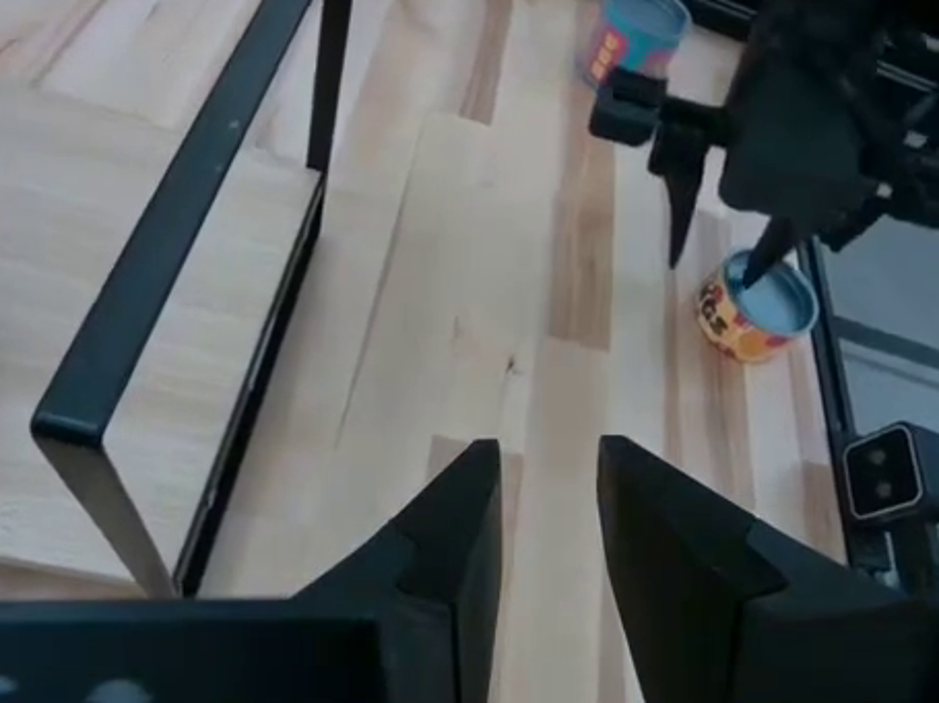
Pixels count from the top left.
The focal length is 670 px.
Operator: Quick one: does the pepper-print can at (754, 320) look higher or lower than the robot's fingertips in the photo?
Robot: higher
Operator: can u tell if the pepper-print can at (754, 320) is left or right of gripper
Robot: right
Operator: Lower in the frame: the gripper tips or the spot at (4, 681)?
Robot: the spot at (4, 681)
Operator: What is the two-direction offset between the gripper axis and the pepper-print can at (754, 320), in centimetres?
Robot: 14cm right; 6cm down
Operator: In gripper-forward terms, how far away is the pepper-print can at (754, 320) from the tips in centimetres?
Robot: around 27cm
